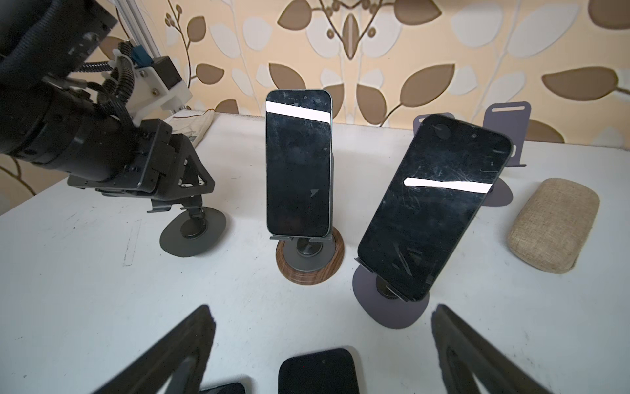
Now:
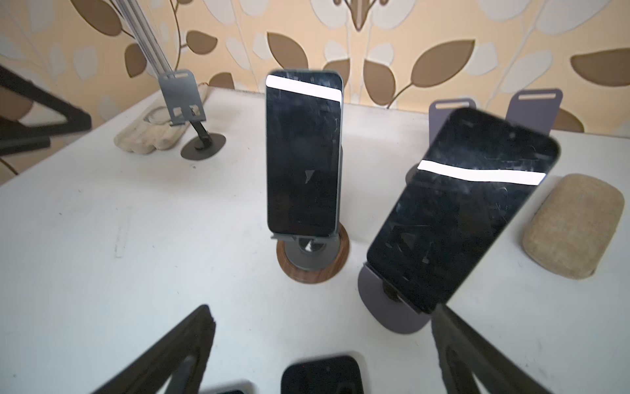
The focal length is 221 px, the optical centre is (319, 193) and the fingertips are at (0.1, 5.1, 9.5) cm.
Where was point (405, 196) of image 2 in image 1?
[389, 194]
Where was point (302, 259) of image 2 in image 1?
[300, 262]
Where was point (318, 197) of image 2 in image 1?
[312, 200]
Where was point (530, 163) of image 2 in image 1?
[489, 158]
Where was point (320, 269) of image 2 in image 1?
[316, 271]
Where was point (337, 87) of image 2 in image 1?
[326, 103]
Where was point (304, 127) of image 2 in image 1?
[298, 137]
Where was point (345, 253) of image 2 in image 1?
[340, 256]
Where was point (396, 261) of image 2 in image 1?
[383, 254]
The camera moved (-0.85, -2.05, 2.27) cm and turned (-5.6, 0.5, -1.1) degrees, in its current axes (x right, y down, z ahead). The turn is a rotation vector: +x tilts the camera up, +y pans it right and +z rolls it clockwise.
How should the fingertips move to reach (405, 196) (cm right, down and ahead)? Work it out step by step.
Match in image 1: (389, 194)
Lens distortion: small
Corrected for the turn = (389, 194) rotated by (5.6, -0.5, 1.1) degrees = (387, 174)
Shift in y = 174 - 196 = -22 px
Pixels from centre = 174 - 193 = -19 px
Depth = (focal length * move down - pixels from centre * move ahead) / shift = (221 * (-2.05) - (-19) * 2.27) / (-22) = (-453.05 - (-43.13)) / (-22) = -409.92 / (-22) = 18.6 cm
Right of the camera = (x - centre x) * depth / focal length = (405 - 319) * 18.6 / 221 = 7.2 cm
Down from the camera = (y - centre y) * depth / focal length = (196 - 193) * 18.6 / 221 = 0.3 cm
From the fingertips = (right, down, depth) - fingertips = (7.2, 0.3, 18.6) - (0.1, 5.1, 9.5) = (7.1, -4.8, 9.1) cm
Between the fingers? no
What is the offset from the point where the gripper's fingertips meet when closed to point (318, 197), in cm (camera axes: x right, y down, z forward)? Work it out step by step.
Match in image 1: (312, 200)
Lens distortion: small
Corrected for the turn = (312, 200) rotated by (5.6, -0.5, 1.1) degrees = (310, 178)
Shift in y = 178 - 197 = -19 px
Pixels from centre = 178 - 193 = -15 px
Depth = (focal length * move down - pixels from centre * move ahead) / shift = (221 * (-2.05) - (-15) * 2.27) / (-19) = (-453.05 - (-34.05)) / (-19) = -419 / (-19) = 22.1 cm
Right of the camera = (x - centre x) * depth / focal length = (318 - 319) * 22.1 / 221 = -0.1 cm
Down from the camera = (y - centre y) * depth / focal length = (197 - 193) * 22.1 / 221 = 0.4 cm
From the fingertips = (right, down, depth) - fingertips = (-0.1, 0.4, 22.1) - (0.1, 5.1, 9.5) = (-0.2, -4.7, 12.6) cm
Between the fingers? no
